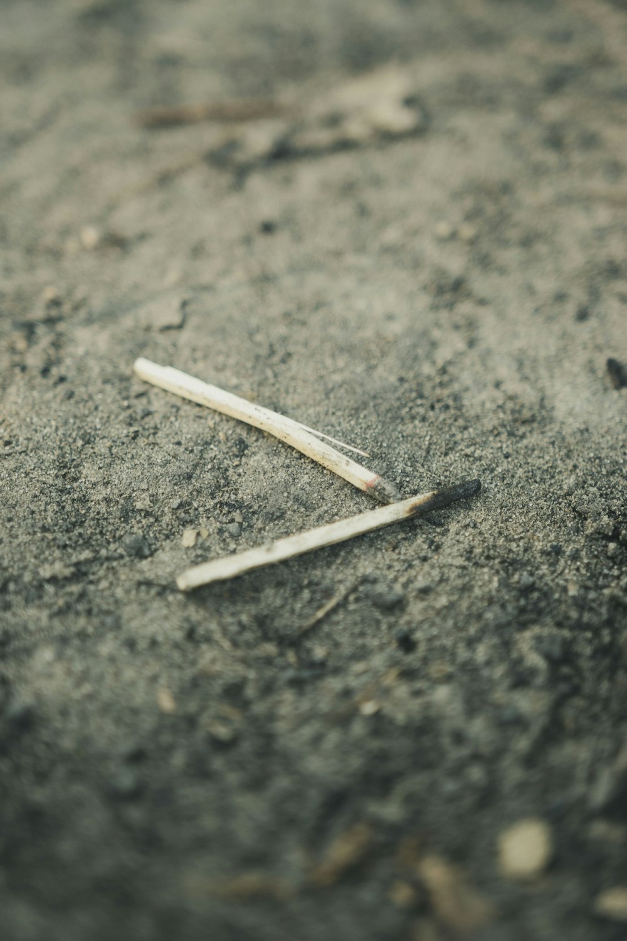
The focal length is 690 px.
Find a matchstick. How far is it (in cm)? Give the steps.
Location: (320, 536)
Endpoints: (177, 581), (478, 485)
Apparent span = √((478 - 177)² + (581 - 485)²) = 316 px
True span ≈ 4.2 cm
Depth = focal length × true span / apparent span = 690 × 4.2 / 316 = 9.2 cm
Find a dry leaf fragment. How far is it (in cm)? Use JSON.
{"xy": [454, 896], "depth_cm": 6.9}
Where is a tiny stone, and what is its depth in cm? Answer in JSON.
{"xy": [525, 849], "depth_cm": 7.0}
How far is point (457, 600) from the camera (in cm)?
8.9
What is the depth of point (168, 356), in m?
0.117
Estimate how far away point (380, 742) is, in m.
0.077
